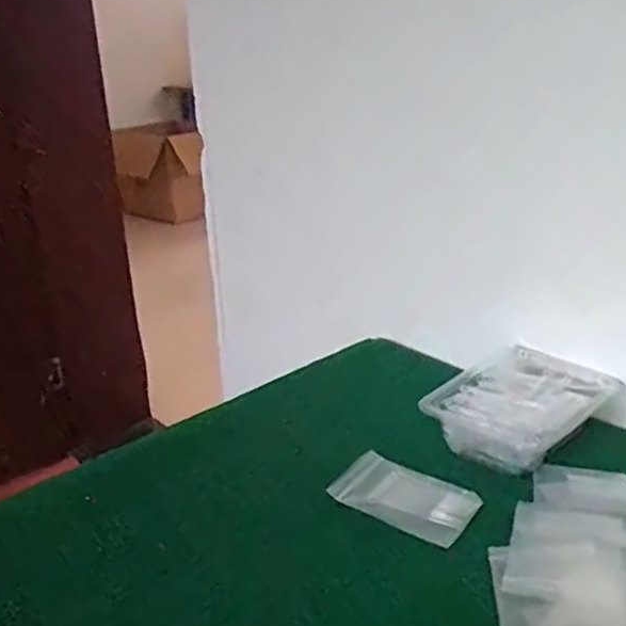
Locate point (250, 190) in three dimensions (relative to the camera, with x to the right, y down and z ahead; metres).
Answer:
(-0.098, -0.189, 1.119)

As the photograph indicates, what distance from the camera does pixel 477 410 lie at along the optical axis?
693 mm

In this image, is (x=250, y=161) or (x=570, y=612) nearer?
(x=570, y=612)

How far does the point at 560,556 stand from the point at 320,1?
2.255 feet

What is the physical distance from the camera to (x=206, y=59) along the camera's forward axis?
3.222 feet

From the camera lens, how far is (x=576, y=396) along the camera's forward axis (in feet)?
2.313

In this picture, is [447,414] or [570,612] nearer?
[570,612]

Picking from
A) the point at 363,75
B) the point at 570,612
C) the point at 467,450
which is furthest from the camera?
the point at 363,75

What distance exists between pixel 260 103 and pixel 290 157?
0.087 metres

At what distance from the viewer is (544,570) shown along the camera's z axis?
21.34 inches

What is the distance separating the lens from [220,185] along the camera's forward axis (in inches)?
43.73

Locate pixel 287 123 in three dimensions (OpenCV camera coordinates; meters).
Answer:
(-0.037, -0.272, 1.047)

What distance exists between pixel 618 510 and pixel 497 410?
140 millimetres

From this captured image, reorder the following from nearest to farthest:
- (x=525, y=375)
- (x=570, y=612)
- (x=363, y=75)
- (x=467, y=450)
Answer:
1. (x=570, y=612)
2. (x=467, y=450)
3. (x=525, y=375)
4. (x=363, y=75)

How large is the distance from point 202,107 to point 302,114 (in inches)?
5.72

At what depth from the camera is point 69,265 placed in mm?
773

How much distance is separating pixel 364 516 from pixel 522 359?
0.889 feet

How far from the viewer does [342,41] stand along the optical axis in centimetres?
94.7

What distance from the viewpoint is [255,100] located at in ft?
3.373

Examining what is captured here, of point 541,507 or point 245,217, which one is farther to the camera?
point 245,217

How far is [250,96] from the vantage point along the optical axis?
102.2cm

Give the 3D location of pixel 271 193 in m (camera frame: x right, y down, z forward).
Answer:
(-0.064, -0.183, 1.111)

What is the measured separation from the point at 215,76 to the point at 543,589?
2.520 feet
